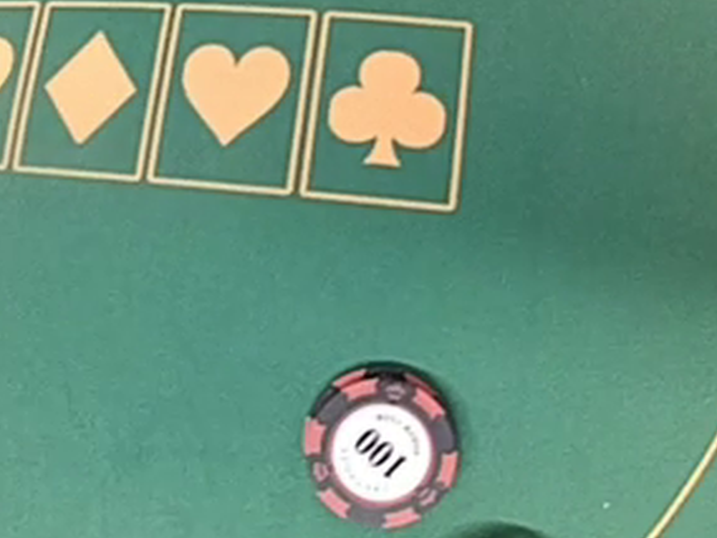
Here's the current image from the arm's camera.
Input: what is distance between pixel (536, 49) and pixel (634, 183)
(Unit: mm) A rough figure will do. Tell me briefly.
Output: Pixel (536, 49) and pixel (634, 183) sit about 47 millimeters from each other.
Input: Camera distance of pixel (536, 49), in mm? A rough figure will do. Tell me briefly.
Output: In this image, the depth of pixel (536, 49) is roughly 237 millimeters.
Input: how far away is pixel (483, 491) from the camera in this shot
(Unit: mm) A rough figure will do. Tell me briefly.
Output: The distance between the lens and pixel (483, 491) is 226 millimeters.
Input: Could you estimate how far pixel (629, 415) is from the camera, in mm? A rough figure will do. Tell me briefly.
Output: The depth of pixel (629, 415) is 225 millimeters.
Input: How far off is pixel (172, 291) from whoever took this picture, in mm? A rough figure will do. Tell me briefly.
Output: Relative to the camera, pixel (172, 291) sits at a depth of 239 millimeters.
